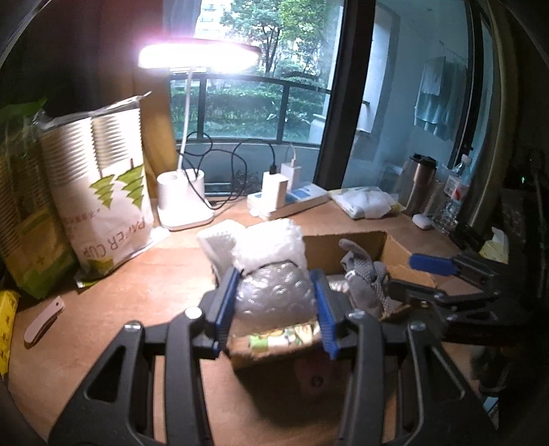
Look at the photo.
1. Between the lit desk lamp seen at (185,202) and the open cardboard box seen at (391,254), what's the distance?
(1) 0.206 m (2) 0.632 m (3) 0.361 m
3
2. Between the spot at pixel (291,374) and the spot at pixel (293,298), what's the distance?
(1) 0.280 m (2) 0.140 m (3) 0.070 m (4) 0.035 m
2
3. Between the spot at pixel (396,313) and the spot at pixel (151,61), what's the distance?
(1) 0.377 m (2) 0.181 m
1
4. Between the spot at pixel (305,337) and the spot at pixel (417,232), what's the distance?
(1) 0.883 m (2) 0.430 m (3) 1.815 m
2
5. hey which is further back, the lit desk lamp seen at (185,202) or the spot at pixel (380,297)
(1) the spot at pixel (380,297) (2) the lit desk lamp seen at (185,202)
2
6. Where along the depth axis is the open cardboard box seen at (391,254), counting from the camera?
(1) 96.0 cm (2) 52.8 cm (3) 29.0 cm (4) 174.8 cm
3
